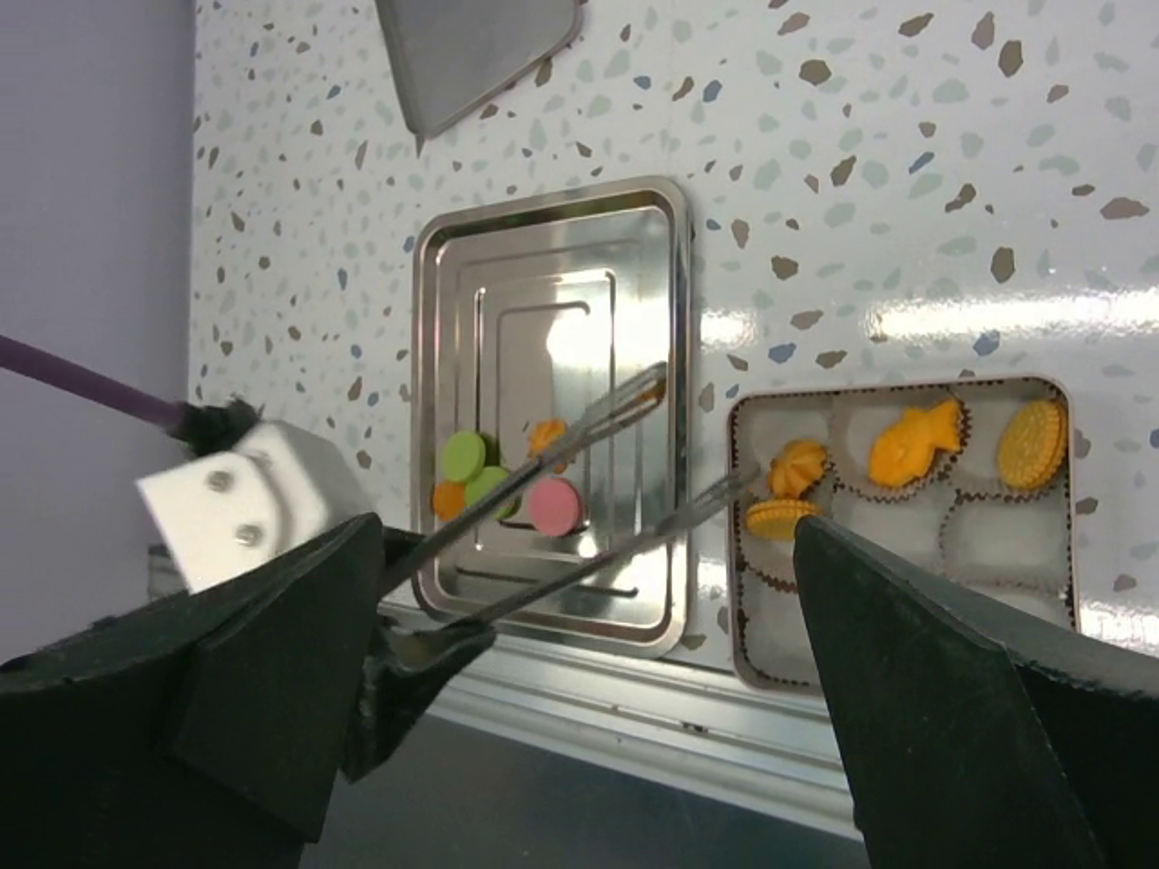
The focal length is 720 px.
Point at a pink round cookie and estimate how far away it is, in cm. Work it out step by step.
Pixel: (553, 506)
Endpoints: (555, 478), (555, 536)
Span in the image = 536 − 478 = 58 px
True span ≈ 4.5 cm
Distance from the camera = focal length × true span ÷ span in the image = 720 × 4.5 ÷ 58 = 55.9 cm
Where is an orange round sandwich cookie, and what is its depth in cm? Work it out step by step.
Pixel: (1033, 448)
Endpoints: (1033, 402), (1033, 489)
Span in the image = 489 − 402 = 87 px
True span ≈ 4.7 cm
Distance from the camera = focal length × true span ÷ span in the image = 720 × 4.7 ÷ 87 = 38.9 cm
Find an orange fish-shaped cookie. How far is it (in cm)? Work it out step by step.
Pixel: (902, 453)
Endpoints: (870, 473), (961, 411)
Span in the image = √((961 − 870)² + (473 − 411)²) = 110 px
True span ≈ 6.1 cm
Distance from the camera = focal length × true span ÷ span in the image = 720 × 6.1 ÷ 110 = 39.9 cm
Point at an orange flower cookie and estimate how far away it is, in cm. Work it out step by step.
Pixel: (799, 466)
Endpoints: (772, 468), (823, 468)
Span in the image = 823 − 772 = 51 px
True span ≈ 3.1 cm
Distance from the camera = focal length × true span ÷ span in the image = 720 × 3.1 ÷ 51 = 43.8 cm
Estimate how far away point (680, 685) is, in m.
0.509
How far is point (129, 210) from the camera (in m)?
0.803
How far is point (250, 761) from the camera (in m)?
0.092
